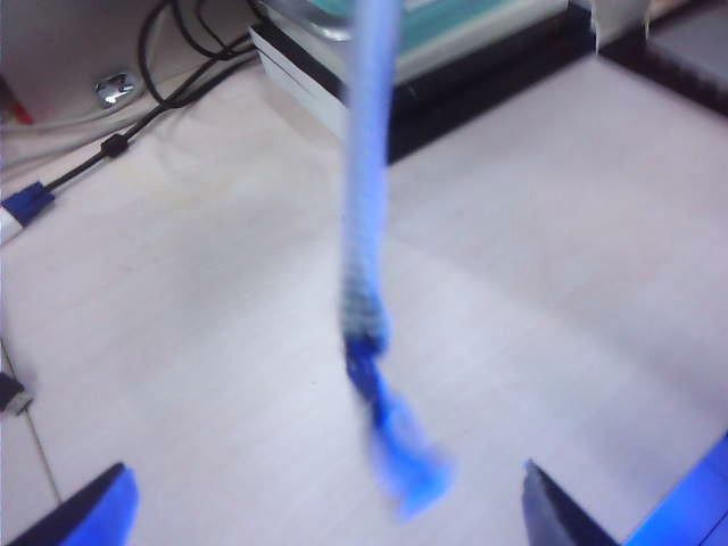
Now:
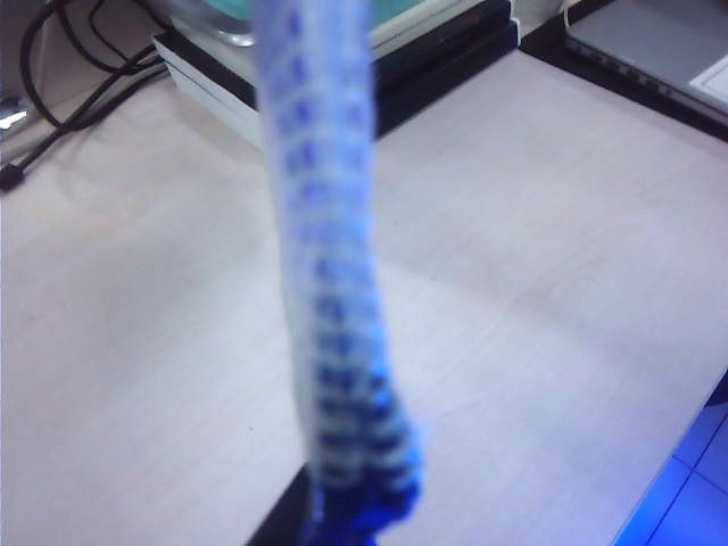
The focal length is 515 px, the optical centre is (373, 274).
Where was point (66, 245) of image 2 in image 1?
[162, 209]
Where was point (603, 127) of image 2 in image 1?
[676, 136]
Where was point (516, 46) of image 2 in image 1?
[594, 49]
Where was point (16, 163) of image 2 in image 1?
[122, 133]
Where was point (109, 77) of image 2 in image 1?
[207, 61]
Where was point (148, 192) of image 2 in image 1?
[235, 168]
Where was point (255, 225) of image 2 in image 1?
[328, 205]
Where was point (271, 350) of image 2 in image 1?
[335, 318]
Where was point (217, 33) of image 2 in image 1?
[310, 26]
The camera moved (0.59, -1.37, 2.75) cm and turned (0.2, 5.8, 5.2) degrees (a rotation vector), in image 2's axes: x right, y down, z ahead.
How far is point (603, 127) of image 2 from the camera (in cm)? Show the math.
In image 1: (676, 136)
Lens distortion: small
Without the rotation = (676, 136) rotated by (-0.2, -5.8, -5.2) degrees = (597, 122)
Shift in x = 597 − 603 = -6 px, too small to triangulate
Estimated depth ≈ 46.9 cm
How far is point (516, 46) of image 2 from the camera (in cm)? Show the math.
In image 1: (594, 49)
Lens distortion: small
Without the rotation = (594, 49) rotated by (-0.2, -5.8, -5.2) degrees = (514, 43)
Shift in y = 43 − 46 = -3 px, too small to triangulate
Estimated depth ≈ 54.7 cm
